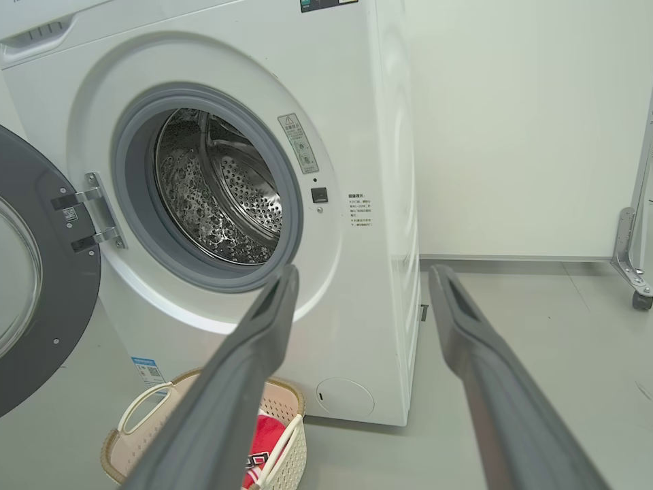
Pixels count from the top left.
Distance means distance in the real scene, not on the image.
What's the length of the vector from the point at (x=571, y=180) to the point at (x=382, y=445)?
0.88 meters.
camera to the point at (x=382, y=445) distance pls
0.61 meters.
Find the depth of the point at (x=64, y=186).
0.56 meters.
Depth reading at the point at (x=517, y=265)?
1.15 meters.
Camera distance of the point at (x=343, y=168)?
0.44 meters.
